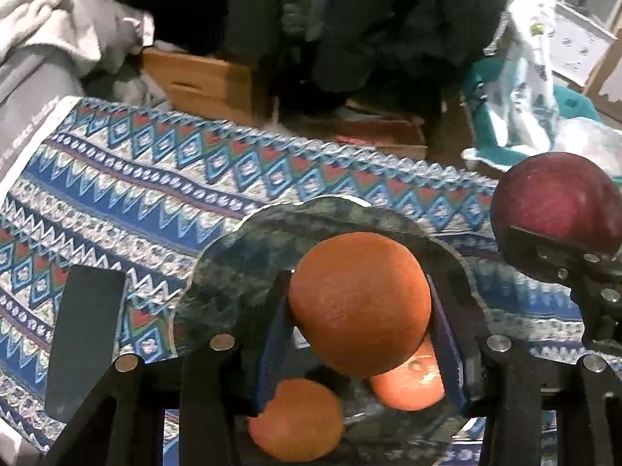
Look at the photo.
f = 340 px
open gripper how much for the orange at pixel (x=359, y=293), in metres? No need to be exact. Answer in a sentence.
To fit around the orange at pixel (x=359, y=293), the fingers should spread 0.04 m.
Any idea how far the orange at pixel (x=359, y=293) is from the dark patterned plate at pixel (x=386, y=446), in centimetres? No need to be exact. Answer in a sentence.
As the crow flies, the orange at pixel (x=359, y=293) to the dark patterned plate at pixel (x=386, y=446) is 22 cm.
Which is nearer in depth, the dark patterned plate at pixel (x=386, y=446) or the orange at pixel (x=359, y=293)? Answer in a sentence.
Between the dark patterned plate at pixel (x=386, y=446) and the orange at pixel (x=359, y=293), the one more in the foreground is the orange.
